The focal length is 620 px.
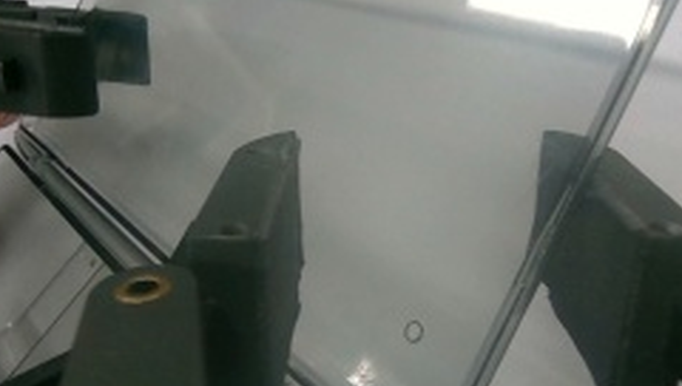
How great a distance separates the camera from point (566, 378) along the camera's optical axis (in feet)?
0.387

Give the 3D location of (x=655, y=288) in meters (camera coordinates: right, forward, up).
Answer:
(0.036, 0.069, -0.011)

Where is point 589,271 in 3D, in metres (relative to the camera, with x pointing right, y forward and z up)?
(0.033, 0.080, -0.010)

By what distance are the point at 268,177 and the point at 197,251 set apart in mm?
19

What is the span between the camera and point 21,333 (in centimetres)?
21.7

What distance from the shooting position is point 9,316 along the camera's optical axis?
223mm

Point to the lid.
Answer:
(387, 35)

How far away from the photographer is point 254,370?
72 millimetres

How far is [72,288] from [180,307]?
0.170 metres

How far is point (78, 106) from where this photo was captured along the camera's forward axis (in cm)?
17.1

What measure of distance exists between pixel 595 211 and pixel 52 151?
0.547 ft

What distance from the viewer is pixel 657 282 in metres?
0.069

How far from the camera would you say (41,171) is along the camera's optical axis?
0.591ft

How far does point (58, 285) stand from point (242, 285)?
175 mm

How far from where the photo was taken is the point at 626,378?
71 millimetres

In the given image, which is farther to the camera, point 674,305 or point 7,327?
point 7,327

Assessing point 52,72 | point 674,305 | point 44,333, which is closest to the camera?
point 674,305

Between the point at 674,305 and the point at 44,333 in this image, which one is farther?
the point at 44,333
